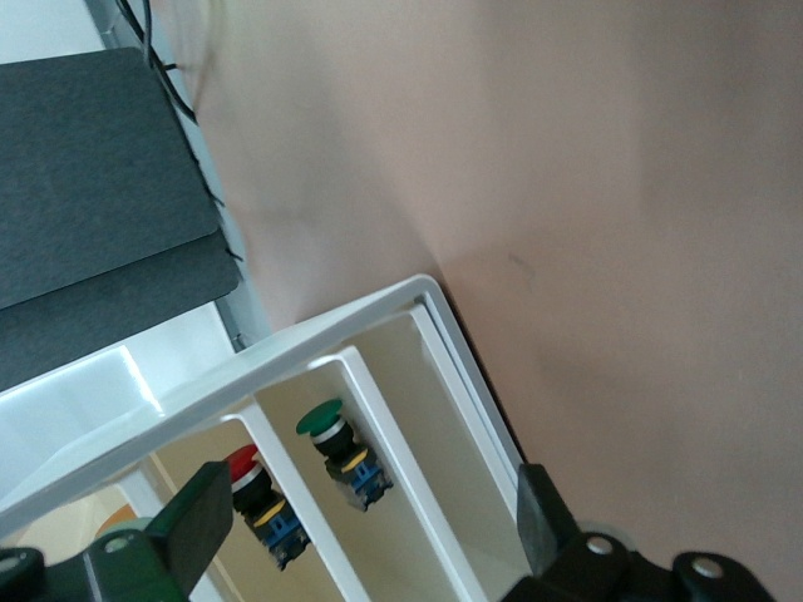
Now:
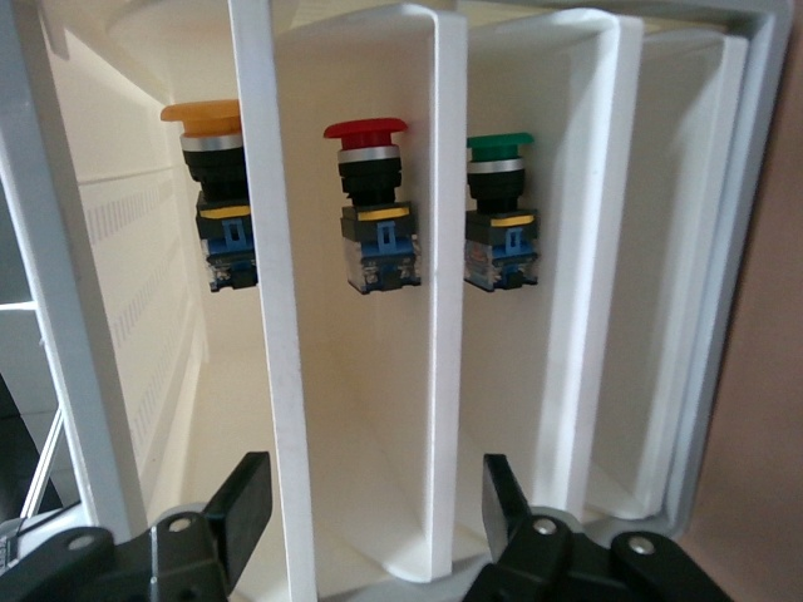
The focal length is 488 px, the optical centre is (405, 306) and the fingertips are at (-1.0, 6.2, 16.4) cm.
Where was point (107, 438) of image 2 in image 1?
out of view
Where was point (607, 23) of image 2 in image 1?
[334, 358]
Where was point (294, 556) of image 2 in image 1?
out of view
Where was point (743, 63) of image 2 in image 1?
[428, 314]
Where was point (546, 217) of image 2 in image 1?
[374, 443]
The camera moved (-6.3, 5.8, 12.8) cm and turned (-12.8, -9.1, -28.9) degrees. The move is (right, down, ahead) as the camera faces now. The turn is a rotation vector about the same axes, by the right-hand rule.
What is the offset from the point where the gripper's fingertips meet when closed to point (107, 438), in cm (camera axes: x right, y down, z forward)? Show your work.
In image 1: out of view, so can't triangulate
Depth by eye: about 16.2 cm
Right of the camera = (x - centre x) * depth / focal length = (107 - 405) * 16.2 / 488 = -9.9 cm
Down from the camera = (y - centre y) * depth / focal length = (438 - 306) * 16.2 / 488 = 4.4 cm
Offset = (right, down, depth) - fingertips = (-9.9, 4.4, 16.2) - (-1.0, 6.2, 16.4) = (-8.9, -1.8, -0.2) cm
Would closing now pinch that exact spot? no
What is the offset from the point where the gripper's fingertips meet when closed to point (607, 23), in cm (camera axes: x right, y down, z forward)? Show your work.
In image 1: (334, 358)
Lens distortion: small
Corrected for the turn = (334, 358) rotated by (12.8, 9.1, 28.9) degrees = (420, 231)
Parallax in y = 231 - 23 = 208 px
Pixels from centre = 231 - 306 = -75 px
Depth = (focal length * move down - pixels from centre * move ahead) / parallax = (488 * 5.8 - (-75) * 12.8) / 208 = (2830.4 - (-960)) / 208 = 3790.4 / 208 = 18.2 cm
Right of the camera: about 7.6 cm
Down from the camera: about -10.7 cm
Offset = (right, down, depth) - fingertips = (7.6, -10.7, 18.2) - (-1.0, 6.2, 16.4) = (8.6, -16.9, 1.8) cm
Would closing now pinch that exact spot? no
